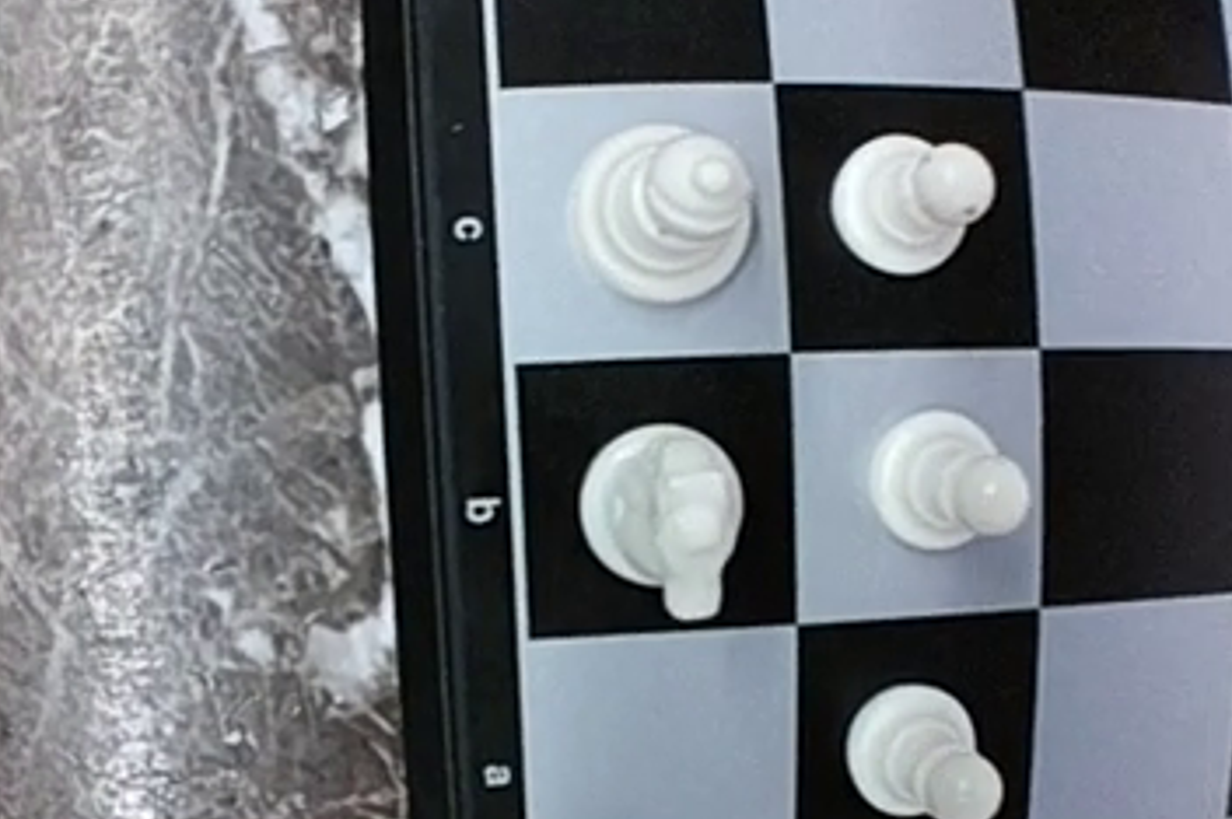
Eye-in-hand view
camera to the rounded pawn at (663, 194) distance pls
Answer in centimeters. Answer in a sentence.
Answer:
Seen from the camera, the rounded pawn at (663, 194) lies at a depth of 11.9 cm.
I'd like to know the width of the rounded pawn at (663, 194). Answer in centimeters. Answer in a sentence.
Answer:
Width-wise, the rounded pawn at (663, 194) comes in at 2.0 cm.
